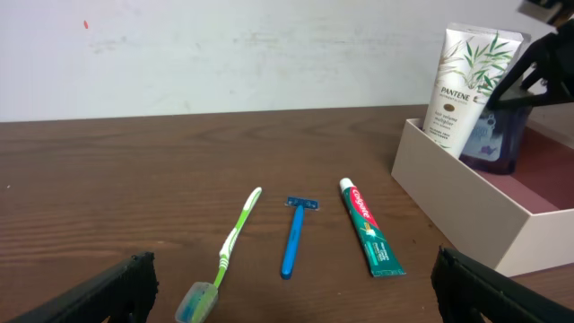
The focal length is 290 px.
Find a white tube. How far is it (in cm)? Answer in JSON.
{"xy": [479, 48], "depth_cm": 29.2}
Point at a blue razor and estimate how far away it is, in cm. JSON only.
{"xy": [301, 203], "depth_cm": 36.5}
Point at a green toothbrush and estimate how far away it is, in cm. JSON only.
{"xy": [200, 300], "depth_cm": 24.6}
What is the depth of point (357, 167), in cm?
45.2
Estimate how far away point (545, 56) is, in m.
0.280
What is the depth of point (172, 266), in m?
0.288
